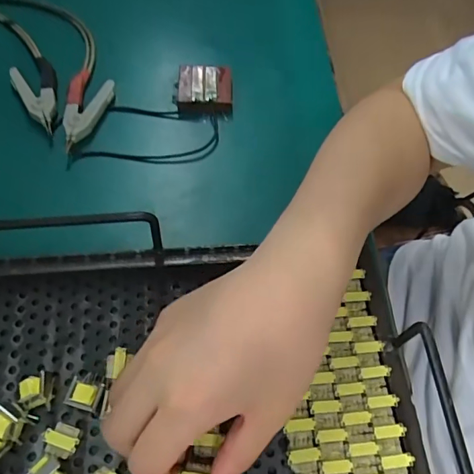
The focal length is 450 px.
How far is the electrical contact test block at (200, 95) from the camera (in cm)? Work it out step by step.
Endpoints: (176, 92), (232, 92)
Physical size ≈ 5.2 cm
Size in pixels = 232 - 176 = 56 px
Distance from the camera = focal length × physical size / size in pixels = 450 × 5.2 / 56 = 41.8 cm
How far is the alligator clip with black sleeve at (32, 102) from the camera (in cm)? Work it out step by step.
Endpoints: (11, 67), (51, 135)
Physical size ≈ 6.9 cm
Size in pixels = √((51 - 11)² + (135 - 67)²) = 79 px
Distance from the camera = focal length × physical size / size in pixels = 450 × 6.9 / 79 = 39.3 cm
